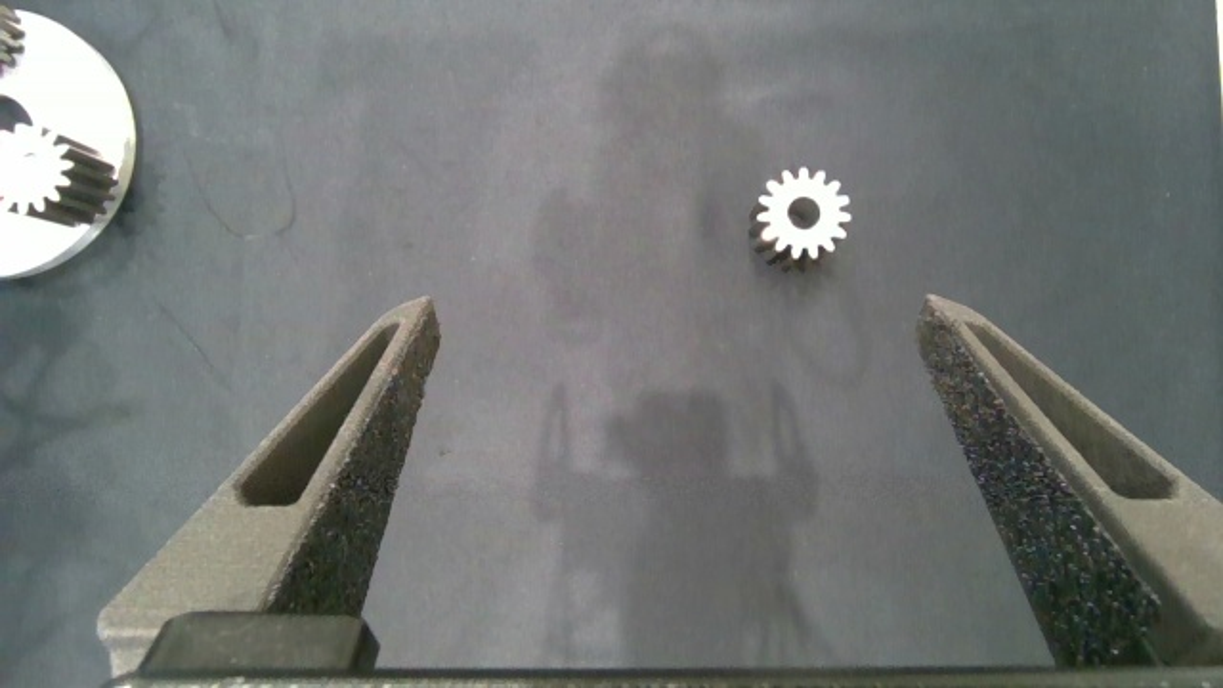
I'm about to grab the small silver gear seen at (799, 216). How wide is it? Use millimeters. 43mm.
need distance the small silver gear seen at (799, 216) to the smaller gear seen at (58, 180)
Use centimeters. 34.0cm.
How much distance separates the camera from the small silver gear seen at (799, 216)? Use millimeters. 289mm.
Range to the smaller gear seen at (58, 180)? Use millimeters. 281mm.
